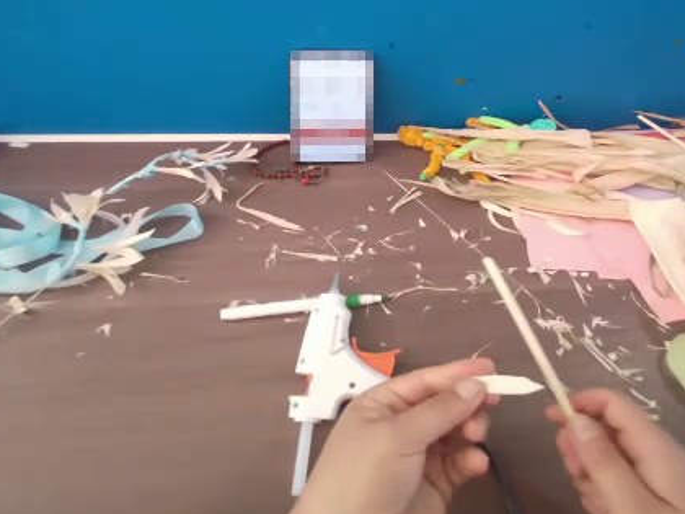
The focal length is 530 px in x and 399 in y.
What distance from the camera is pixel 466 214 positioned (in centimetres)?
50.2

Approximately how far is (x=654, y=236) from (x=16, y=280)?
521mm

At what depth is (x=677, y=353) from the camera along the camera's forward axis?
0.420m

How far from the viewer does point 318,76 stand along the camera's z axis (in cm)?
43.5

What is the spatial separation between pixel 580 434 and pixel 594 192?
28.5cm

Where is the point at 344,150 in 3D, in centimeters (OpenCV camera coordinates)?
(0.0, -13.7, 52.1)

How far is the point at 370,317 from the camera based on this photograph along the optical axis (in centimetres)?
45.0

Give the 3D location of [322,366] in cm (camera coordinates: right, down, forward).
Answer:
(-1.2, 9.1, 40.9)

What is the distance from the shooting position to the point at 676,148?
1.657 ft

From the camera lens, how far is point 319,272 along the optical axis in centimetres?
47.3

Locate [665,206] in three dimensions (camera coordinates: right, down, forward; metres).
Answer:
(0.295, -0.055, 0.465)

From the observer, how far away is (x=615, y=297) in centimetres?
45.7

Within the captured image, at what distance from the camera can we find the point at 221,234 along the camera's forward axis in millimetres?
491

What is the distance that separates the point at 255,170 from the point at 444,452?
343 mm

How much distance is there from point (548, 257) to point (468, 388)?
0.712 ft

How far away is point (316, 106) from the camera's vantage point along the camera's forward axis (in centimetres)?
45.1

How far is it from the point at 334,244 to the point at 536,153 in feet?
0.776

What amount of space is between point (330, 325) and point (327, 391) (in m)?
0.052
